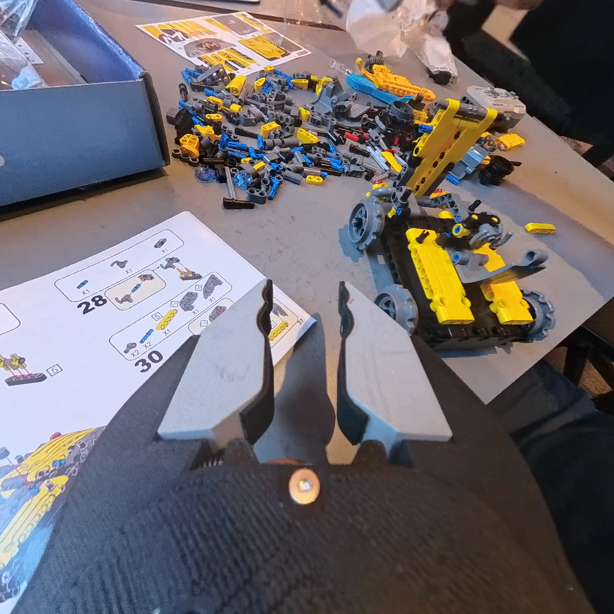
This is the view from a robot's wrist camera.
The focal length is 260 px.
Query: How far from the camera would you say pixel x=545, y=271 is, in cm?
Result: 26.5 cm.
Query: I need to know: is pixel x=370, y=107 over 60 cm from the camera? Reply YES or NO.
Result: NO.
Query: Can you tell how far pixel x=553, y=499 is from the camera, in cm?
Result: 19.2 cm.
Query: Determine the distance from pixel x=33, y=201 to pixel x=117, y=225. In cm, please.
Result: 5.1 cm.
